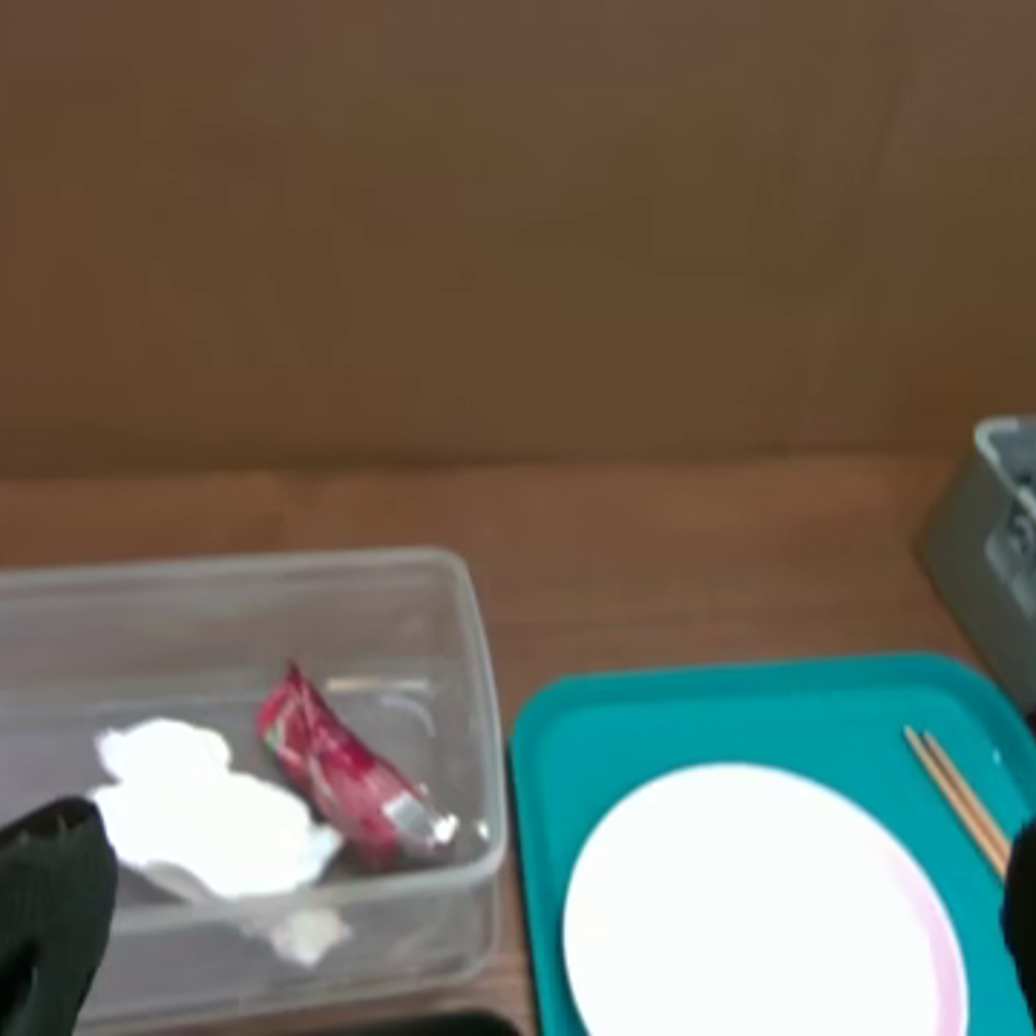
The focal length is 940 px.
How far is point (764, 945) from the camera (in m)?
0.447
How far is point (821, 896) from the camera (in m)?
0.467
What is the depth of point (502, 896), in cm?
46.0
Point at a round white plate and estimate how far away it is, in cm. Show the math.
Location: (755, 922)
Edge pixels: (568, 899), (939, 899)
Size in the image = 939 - 568 = 371 px
Actual size ≈ 18.1 cm
Depth = focal length × actual size / size in the image = 940 × 18.1 / 371 = 45.9 cm
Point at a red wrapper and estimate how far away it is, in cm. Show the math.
Location: (378, 807)
Edge pixels: (317, 811), (372, 752)
Size in the image = √((372 - 317)² + (811 - 752)²) = 81 px
Actual size ≈ 4.1 cm
Depth = focal length × actual size / size in the image = 940 × 4.1 / 81 = 47.6 cm
